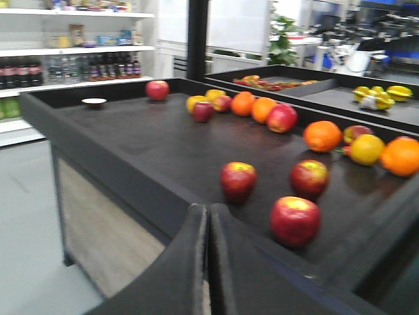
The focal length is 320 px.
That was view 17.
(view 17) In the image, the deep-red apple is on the right.
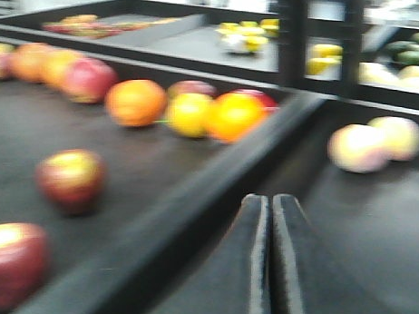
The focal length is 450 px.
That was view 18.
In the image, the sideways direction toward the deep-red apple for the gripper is left.
